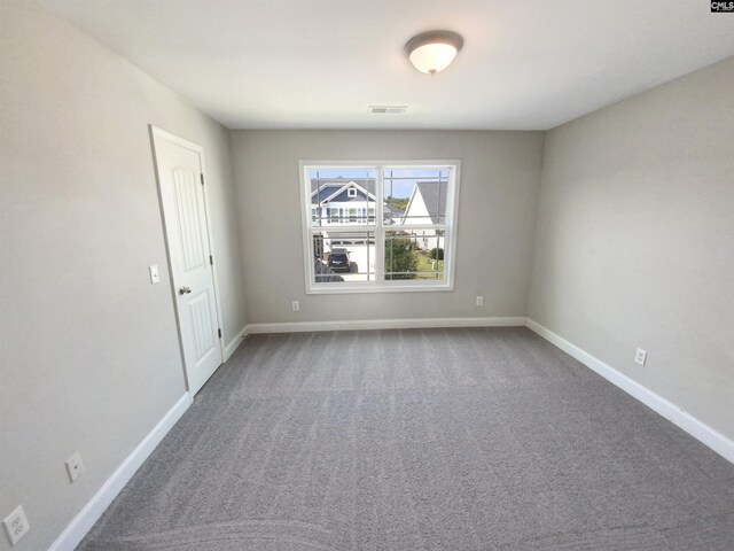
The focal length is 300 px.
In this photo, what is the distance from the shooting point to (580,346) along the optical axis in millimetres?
2896

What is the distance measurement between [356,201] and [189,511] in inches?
117

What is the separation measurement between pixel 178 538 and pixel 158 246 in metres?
1.62

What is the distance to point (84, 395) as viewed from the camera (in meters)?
1.41

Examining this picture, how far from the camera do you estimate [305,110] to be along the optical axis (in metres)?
2.57

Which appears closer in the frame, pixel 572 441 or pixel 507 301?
pixel 572 441

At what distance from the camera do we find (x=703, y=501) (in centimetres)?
149

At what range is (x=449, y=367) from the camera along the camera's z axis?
2.82 m

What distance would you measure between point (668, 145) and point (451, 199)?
5.92 ft

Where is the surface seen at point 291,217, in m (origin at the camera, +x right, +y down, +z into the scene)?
(-0.85, -0.66, 3.37)

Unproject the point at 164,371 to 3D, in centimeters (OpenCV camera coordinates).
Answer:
(-139, 66, 204)

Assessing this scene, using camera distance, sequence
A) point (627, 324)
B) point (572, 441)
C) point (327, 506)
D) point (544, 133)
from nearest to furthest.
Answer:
point (327, 506) < point (572, 441) < point (627, 324) < point (544, 133)

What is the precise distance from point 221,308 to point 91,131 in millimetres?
1793

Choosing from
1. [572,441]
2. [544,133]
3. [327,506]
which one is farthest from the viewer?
[544,133]

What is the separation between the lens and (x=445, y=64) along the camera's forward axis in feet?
5.26

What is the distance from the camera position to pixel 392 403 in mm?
2318

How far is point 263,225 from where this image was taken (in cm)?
338

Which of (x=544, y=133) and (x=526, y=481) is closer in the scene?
(x=526, y=481)

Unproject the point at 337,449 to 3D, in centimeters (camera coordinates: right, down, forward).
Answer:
(-18, 110, 187)

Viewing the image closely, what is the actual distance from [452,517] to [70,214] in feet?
7.56

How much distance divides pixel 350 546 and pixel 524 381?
1.94 metres

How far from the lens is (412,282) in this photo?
3748 mm
